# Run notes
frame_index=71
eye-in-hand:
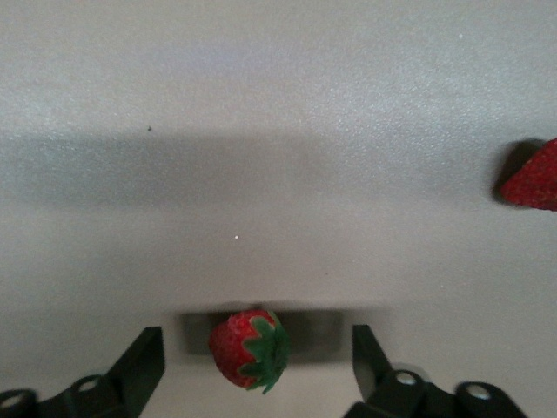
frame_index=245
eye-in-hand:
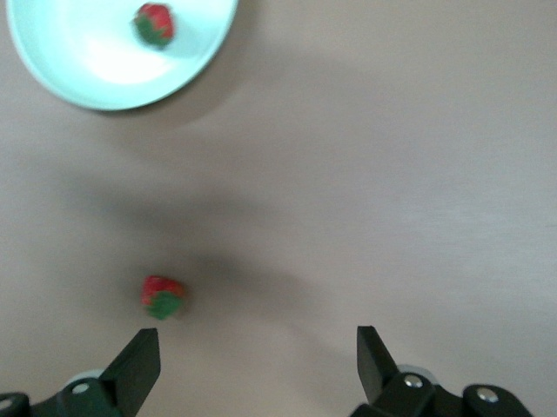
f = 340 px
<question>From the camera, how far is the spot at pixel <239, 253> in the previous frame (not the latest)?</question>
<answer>14.8 cm</answer>
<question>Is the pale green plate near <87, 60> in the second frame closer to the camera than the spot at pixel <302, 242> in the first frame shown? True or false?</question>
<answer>false</answer>
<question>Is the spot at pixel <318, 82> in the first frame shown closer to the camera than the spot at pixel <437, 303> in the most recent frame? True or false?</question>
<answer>true</answer>
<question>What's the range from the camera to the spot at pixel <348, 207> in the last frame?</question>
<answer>26.8 cm</answer>
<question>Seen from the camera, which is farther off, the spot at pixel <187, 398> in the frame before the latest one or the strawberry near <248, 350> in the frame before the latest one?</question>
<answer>the spot at pixel <187, 398> in the frame before the latest one</answer>
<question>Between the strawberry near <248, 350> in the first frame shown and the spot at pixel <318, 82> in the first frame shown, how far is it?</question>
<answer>11.1 cm</answer>
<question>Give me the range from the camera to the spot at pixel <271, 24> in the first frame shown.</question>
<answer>12.9 cm</answer>
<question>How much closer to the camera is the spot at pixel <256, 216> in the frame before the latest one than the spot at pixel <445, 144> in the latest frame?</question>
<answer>11.5 cm</answer>
